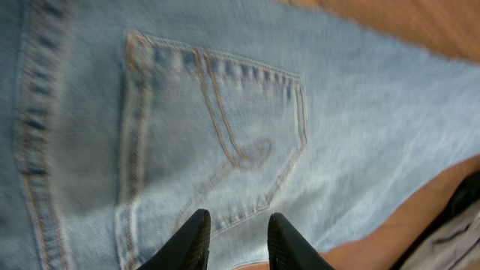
What is the depth value of the jeans at (238, 108)?
(A) 0.074 meters
(B) 0.163 meters
B
Gripper pointing at the jeans at (238, 108) with under 0.03 meters of offset from its axis?
(A) Yes
(B) No
A
